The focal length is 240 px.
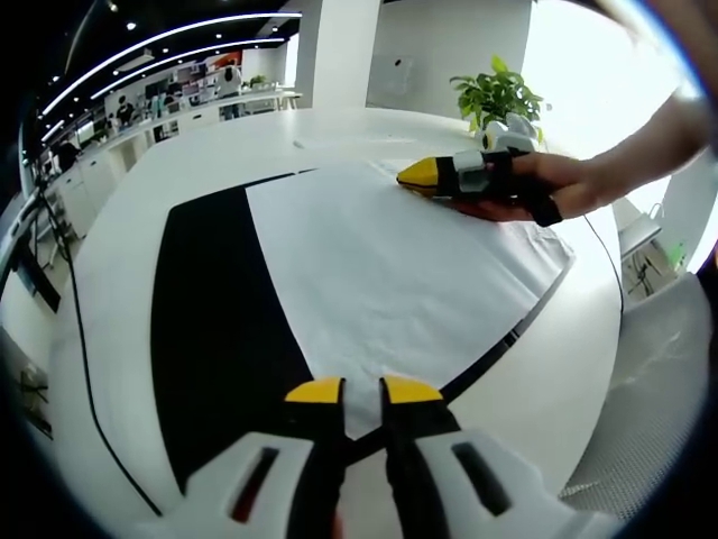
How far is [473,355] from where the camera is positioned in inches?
5.44

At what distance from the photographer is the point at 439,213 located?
0.805 ft

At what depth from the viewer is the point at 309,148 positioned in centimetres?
39.2

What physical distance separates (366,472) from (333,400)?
0.05 meters

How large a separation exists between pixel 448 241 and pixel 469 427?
16.1cm

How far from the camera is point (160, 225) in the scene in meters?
0.21

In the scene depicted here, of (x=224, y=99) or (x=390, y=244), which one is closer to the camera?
(x=390, y=244)

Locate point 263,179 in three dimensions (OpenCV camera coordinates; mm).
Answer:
(-137, -125, 290)

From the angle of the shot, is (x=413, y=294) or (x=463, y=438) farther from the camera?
(x=413, y=294)

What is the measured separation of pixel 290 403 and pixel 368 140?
1.667 feet

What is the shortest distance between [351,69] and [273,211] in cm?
293.3

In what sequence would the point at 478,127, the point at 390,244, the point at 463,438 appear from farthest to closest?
the point at 478,127, the point at 390,244, the point at 463,438

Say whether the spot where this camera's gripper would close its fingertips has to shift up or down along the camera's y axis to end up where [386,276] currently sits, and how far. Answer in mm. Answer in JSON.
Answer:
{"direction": "up", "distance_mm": 53}

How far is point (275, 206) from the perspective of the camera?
0.784 ft

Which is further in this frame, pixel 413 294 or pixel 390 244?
pixel 390 244

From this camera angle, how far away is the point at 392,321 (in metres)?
0.15

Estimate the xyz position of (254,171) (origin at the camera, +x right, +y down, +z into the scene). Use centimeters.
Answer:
(-16.3, -14.8, 30.8)

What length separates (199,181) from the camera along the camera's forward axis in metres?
0.28

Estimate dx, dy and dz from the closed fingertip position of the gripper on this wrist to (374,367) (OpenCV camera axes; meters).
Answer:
(0.003, -0.001, 0.014)

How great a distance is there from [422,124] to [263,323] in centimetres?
91.8

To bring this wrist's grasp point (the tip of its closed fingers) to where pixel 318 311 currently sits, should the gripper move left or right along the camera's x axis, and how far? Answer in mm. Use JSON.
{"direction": "left", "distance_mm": 33}

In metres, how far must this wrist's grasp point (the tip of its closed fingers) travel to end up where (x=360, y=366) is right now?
0.01

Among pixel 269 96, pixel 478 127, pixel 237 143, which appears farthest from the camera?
pixel 269 96

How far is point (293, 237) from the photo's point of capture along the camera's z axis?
0.672 ft

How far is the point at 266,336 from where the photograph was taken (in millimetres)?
137

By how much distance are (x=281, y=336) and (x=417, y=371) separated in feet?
0.28

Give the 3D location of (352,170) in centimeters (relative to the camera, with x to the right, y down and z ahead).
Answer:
(-1.3, -13.9, 31.0)
